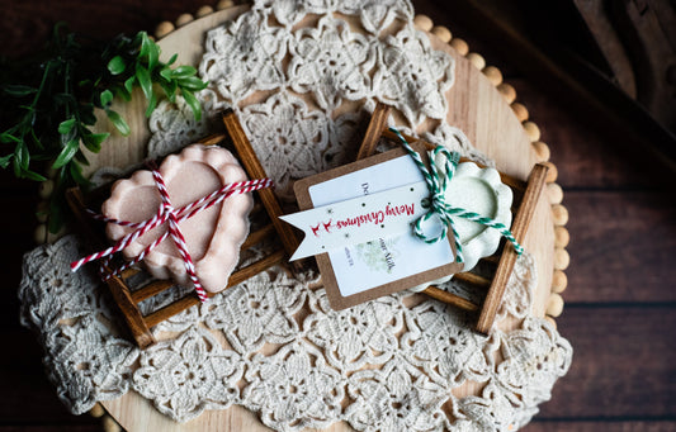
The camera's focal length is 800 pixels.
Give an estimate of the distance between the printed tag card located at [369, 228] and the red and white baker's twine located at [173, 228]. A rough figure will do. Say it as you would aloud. one hundred millimetres
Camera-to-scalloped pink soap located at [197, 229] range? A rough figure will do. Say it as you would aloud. four hundred fourteen millimetres
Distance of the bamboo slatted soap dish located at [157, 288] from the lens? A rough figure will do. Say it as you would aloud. four hundred twenty millimetres
